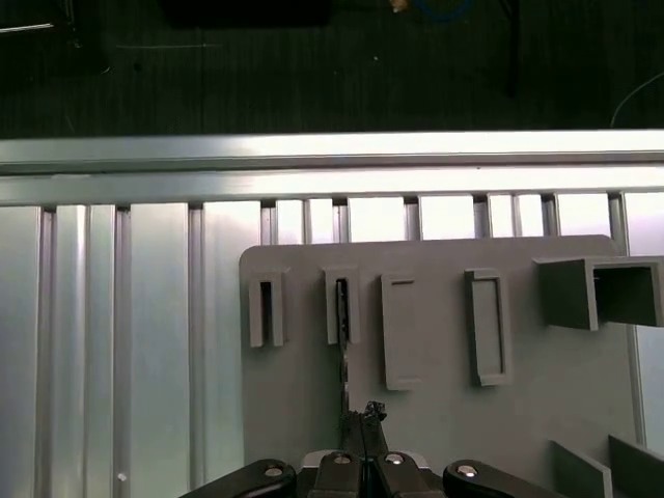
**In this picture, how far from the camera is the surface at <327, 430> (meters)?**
Around 0.212 m.

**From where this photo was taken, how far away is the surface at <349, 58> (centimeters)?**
Around 110.6 cm.

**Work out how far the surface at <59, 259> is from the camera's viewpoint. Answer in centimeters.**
Around 22.0 cm.

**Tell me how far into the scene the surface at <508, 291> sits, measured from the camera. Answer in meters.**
Around 0.222 m.

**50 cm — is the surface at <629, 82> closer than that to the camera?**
No.

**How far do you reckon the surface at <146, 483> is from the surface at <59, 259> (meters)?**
Around 0.128 m.

